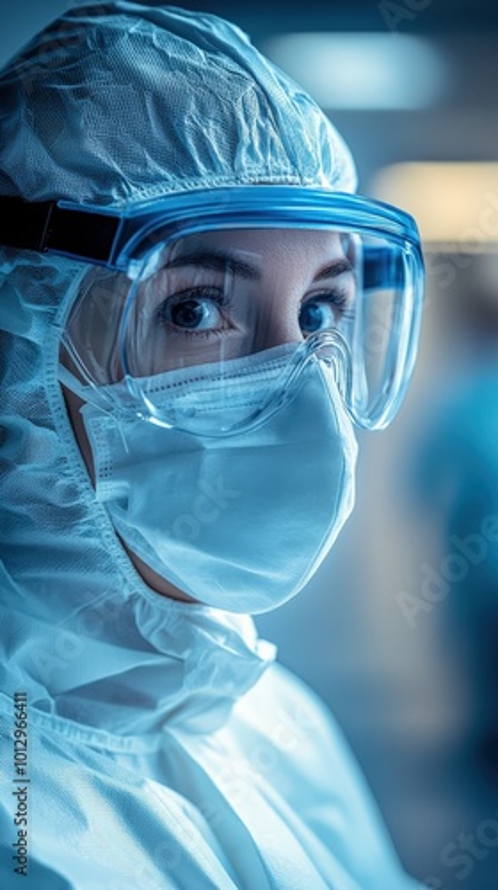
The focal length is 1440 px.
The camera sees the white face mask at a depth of 63.8 centimetres.
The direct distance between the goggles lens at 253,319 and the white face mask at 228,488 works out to 7.5 centimetres.
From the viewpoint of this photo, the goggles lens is 63.6 centimetres away.
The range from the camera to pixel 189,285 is 63.2 centimetres.
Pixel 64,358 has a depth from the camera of 63.8 centimetres.
